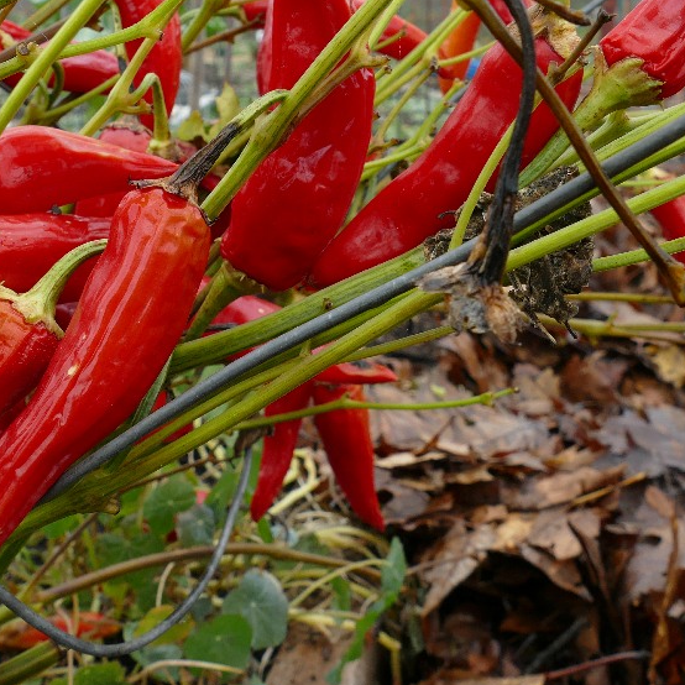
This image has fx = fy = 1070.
- the pepper stem @ (50, 286) distance from lens: 9 inches
- farther target (the green leaf @ (375, 607), the red chili pepper @ (94, 361)): The green leaf
